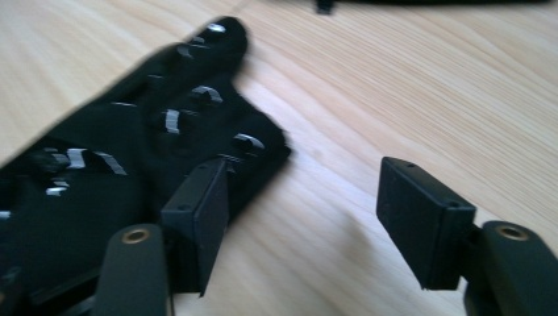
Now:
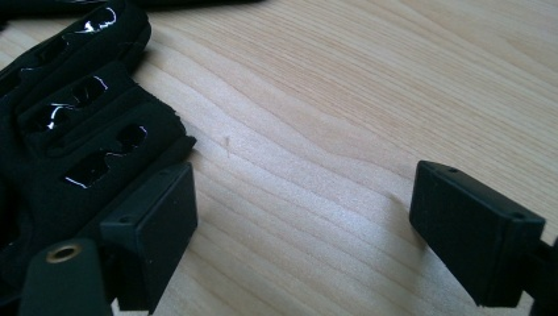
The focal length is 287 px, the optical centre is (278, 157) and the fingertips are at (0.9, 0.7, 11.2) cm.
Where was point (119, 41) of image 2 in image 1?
[226, 54]
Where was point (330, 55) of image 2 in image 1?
[411, 83]
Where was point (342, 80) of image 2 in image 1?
[421, 107]
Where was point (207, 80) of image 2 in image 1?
[299, 96]
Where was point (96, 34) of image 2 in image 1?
[208, 47]
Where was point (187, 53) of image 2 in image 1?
[279, 68]
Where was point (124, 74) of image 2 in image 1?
[229, 85]
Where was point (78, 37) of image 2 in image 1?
[193, 49]
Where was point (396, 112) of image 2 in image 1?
[470, 142]
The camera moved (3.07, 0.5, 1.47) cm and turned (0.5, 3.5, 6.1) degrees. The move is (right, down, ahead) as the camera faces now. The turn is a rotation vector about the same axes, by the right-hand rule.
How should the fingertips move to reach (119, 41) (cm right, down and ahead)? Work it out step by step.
Match in image 1: (226, 54)
Lens distortion: small
Corrected for the turn = (226, 54) rotated by (-0.5, -3.5, -6.1) degrees = (197, 62)
Shift in x = 197 - 119 = 78 px
Pixels from centre = 197 - 278 = -81 px
Depth = (focal length · move right - pixels from centre · move ahead) / shift = (287 · 3.07 - (-81) · 1.47) / 78 = (881.09 - (-119.07)) / 78 = 1000.16 / 78 = 12.8 cm
Right of the camera = (x - centre x) · depth / focal length = (119 - 278) · 12.8 / 287 = -7.1 cm
Down from the camera = (y - centre y) · depth / focal length = (41 - 157) · 12.8 / 287 = -5.2 cm
From the fingertips = (right, down, depth) - fingertips = (-7.1, -5.2, 12.8) - (0.9, 0.7, 11.2) = (-8.0, -5.9, 1.6) cm
Is that point where the fingertips would close? no
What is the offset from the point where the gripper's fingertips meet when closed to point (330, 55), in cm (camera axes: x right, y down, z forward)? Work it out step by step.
Match in image 1: (411, 83)
Lens distortion: small
Corrected for the turn = (411, 83) rotated by (-0.5, -3.5, -6.1) degrees = (382, 75)
Shift in x = 382 - 330 = 52 px
Pixels from centre = 382 - 278 = 104 px
Depth = (focal length · move right - pixels from centre · move ahead) / shift = (287 · 3.07 - 104 · 1.47) / 52 = (881.09 - 152.88) / 52 = 728.21 / 52 = 14.0 cm
Right of the camera = (x - centre x) · depth / focal length = (330 - 278) · 14.0 / 287 = 2.5 cm
Down from the camera = (y - centre y) · depth / focal length = (55 - 157) · 14.0 / 287 = -5.0 cm
From the fingertips = (right, down, depth) - fingertips = (2.5, -5.0, 14.0) - (0.9, 0.7, 11.2) = (1.6, -5.7, 2.8) cm
Is that point where the fingertips would close? no
